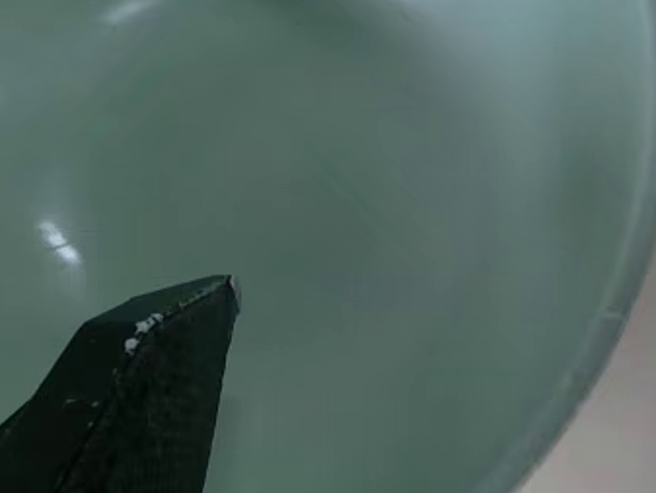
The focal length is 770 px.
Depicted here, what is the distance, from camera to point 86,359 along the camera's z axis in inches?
2.89

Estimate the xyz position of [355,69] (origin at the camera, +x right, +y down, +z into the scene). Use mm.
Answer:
(5, -32, 139)

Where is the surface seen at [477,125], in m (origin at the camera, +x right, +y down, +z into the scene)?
(0.025, -0.020, 0.128)

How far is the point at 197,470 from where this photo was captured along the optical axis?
8.7 cm

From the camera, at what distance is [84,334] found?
0.078 m

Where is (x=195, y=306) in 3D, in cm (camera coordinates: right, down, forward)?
(-1.4, 0.7, 8.8)

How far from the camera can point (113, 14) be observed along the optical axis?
14.6cm

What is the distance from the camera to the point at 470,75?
5.08 inches

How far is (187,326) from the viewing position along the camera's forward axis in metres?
0.084

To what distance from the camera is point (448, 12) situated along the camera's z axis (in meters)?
0.130

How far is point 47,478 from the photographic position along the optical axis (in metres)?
0.062

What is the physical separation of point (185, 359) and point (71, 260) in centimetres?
6.9

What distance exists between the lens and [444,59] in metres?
0.132
